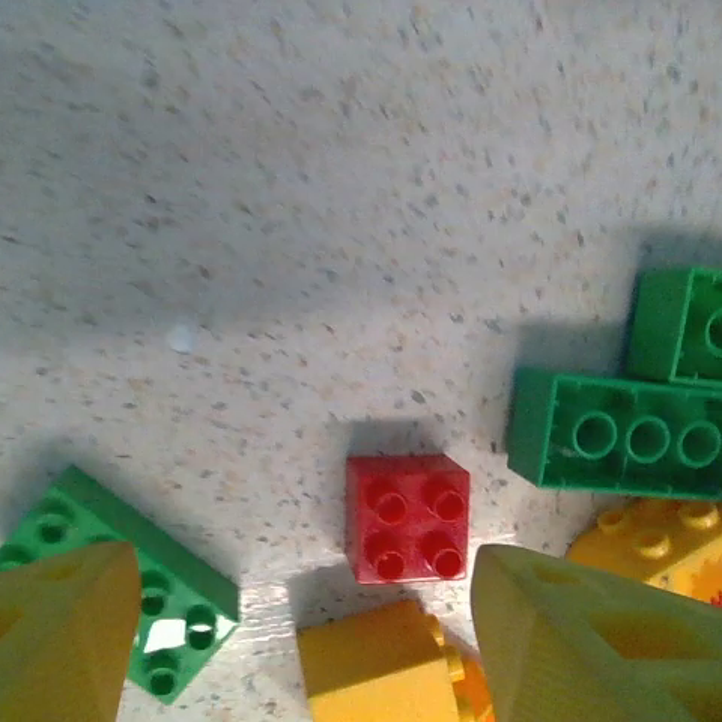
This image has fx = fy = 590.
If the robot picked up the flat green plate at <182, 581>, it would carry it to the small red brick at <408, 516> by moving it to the right in the frame.
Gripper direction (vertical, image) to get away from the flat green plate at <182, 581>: up.
